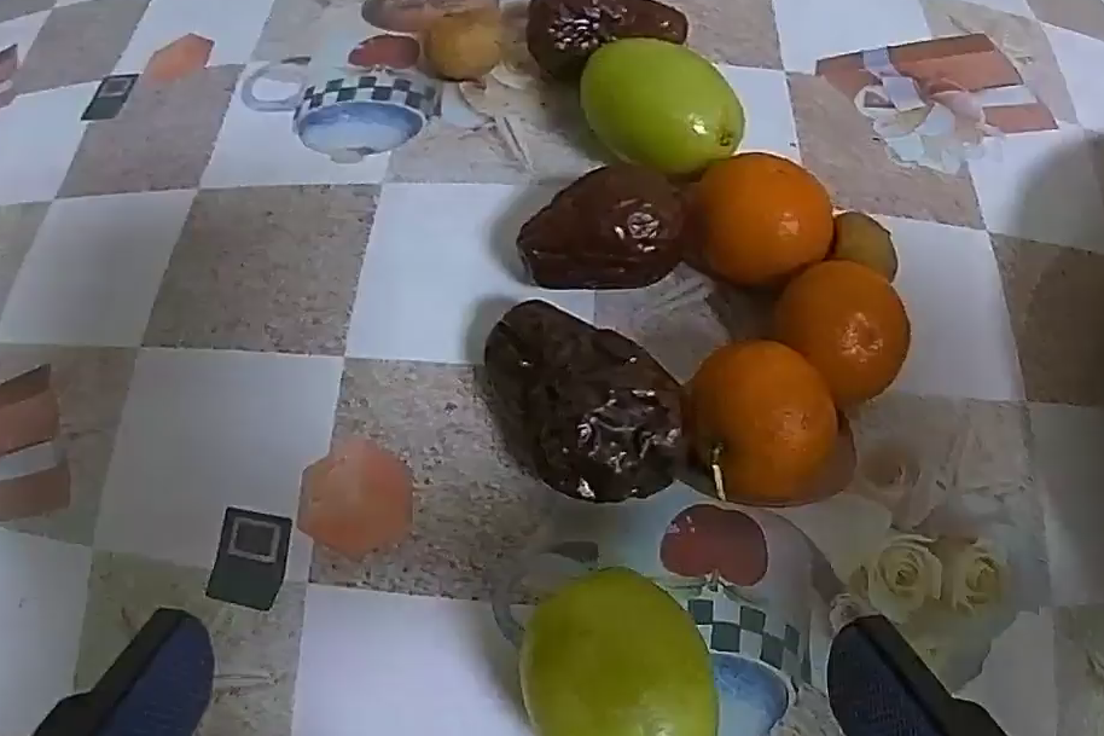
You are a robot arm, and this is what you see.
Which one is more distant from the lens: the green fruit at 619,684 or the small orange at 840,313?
small orange
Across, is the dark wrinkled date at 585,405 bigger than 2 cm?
yes
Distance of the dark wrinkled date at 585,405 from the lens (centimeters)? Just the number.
15.6
